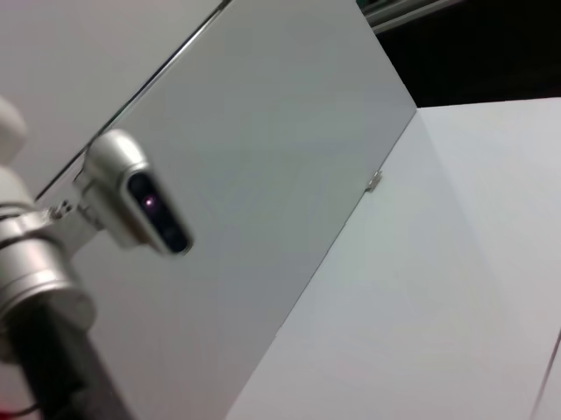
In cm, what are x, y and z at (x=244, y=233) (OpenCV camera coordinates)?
(-6.2, 3.2, 78.1)

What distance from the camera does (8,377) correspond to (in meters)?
0.60

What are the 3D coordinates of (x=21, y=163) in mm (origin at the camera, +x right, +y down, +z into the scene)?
(-303, -55, 614)

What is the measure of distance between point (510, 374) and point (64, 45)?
0.64 meters

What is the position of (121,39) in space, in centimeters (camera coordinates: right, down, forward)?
(-20.8, -21.7, 67.5)

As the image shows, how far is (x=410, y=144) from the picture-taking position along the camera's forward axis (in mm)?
945

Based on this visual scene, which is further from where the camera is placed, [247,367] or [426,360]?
[247,367]

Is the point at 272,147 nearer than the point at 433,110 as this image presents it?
Yes

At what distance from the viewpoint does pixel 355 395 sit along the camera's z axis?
68.1 cm

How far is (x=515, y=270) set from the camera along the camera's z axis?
671 millimetres

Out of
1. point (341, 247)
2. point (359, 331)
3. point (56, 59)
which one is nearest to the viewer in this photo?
point (56, 59)

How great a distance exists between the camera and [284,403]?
28.93 inches

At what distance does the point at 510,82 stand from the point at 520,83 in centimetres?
4.3

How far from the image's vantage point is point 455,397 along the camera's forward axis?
61.0 cm

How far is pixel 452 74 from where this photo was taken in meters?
2.33

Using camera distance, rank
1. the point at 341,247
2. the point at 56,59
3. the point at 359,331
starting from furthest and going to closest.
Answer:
the point at 341,247 → the point at 359,331 → the point at 56,59

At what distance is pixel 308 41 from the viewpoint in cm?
81.9

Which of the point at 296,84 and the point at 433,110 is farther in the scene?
the point at 433,110

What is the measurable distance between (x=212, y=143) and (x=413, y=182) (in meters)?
0.34

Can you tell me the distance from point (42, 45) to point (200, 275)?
34.9 centimetres

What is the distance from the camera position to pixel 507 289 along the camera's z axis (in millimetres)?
660

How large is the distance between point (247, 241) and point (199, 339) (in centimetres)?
15.6

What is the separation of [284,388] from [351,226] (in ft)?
0.94
